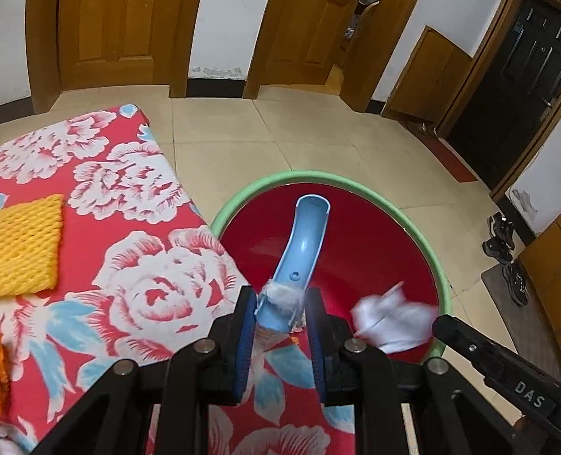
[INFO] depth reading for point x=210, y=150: 1.158 m
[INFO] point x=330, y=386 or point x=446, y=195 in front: point x=330, y=386
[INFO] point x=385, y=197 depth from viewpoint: 1.283 m
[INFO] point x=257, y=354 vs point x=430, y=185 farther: point x=430, y=185
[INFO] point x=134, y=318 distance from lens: 0.141 m
